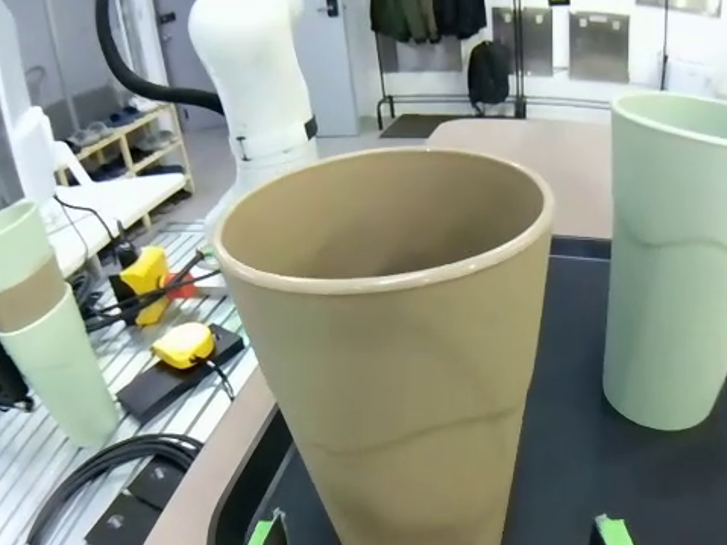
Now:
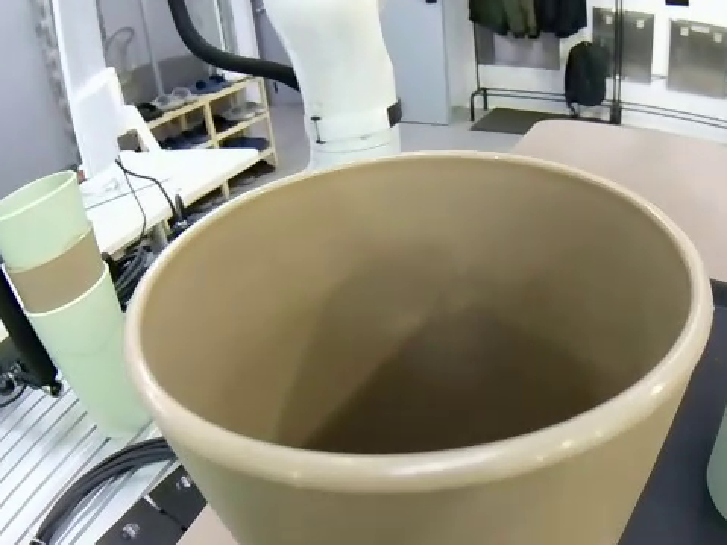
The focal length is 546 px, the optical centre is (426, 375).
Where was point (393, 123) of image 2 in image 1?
[311, 137]
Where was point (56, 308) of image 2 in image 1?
[26, 327]
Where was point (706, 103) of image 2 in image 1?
[608, 90]
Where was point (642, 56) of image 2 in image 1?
[543, 50]
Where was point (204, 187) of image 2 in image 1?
[133, 215]
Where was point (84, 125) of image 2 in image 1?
[24, 162]
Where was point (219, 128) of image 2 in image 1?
[136, 159]
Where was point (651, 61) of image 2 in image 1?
[552, 54]
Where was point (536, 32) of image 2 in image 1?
[437, 36]
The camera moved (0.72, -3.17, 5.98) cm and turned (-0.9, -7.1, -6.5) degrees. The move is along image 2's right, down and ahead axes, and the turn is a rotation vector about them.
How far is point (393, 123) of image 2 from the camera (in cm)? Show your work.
Same point in image 1: (311, 137)
Lens distortion: too large to triangulate
Depth ≈ 58.6 cm
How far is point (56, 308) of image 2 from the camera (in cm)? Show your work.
Same point in image 1: (26, 327)
Lens distortion: too large to triangulate
Depth ≈ 37.2 cm
